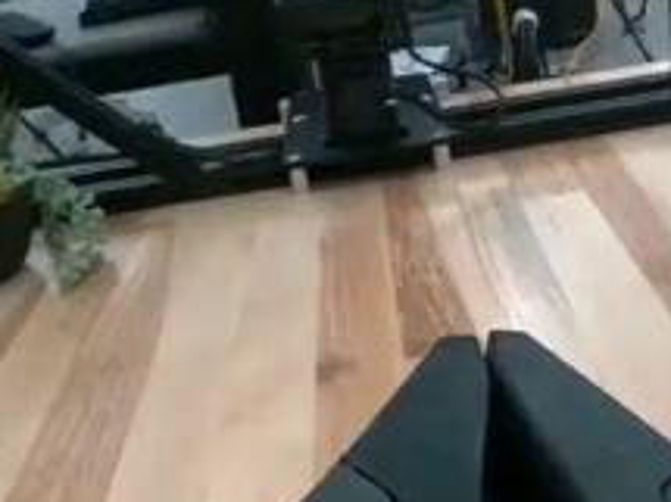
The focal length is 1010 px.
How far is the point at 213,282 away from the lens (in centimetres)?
62.8

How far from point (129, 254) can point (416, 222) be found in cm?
19.8

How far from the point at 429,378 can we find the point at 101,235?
646 mm

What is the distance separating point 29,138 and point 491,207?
36.7 cm

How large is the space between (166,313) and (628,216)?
280 mm

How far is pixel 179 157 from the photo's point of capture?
0.784 meters

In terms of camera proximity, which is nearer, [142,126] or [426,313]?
[426,313]

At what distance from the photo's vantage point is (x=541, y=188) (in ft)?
2.217

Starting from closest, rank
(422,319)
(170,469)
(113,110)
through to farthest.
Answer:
(170,469) → (422,319) → (113,110)

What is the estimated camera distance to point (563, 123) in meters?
0.767

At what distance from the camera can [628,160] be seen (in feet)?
2.267

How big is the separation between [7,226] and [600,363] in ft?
1.341

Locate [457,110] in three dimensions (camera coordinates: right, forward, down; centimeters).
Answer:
(10.0, 82.2, -11.5)

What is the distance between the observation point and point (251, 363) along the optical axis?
52.1cm

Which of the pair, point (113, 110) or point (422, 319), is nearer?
point (422, 319)

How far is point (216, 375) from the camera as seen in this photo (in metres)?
0.517

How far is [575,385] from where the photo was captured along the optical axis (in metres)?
0.091

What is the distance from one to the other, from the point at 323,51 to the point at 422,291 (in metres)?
0.246

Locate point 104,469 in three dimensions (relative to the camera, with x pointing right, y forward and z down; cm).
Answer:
(-10.1, 45.6, 9.6)

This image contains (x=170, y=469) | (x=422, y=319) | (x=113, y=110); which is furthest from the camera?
(x=113, y=110)

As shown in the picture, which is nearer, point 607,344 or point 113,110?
point 607,344

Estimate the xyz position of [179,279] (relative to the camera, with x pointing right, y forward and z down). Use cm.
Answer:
(-9.6, 64.2, 1.7)

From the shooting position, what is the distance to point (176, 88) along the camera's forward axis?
1.109 m
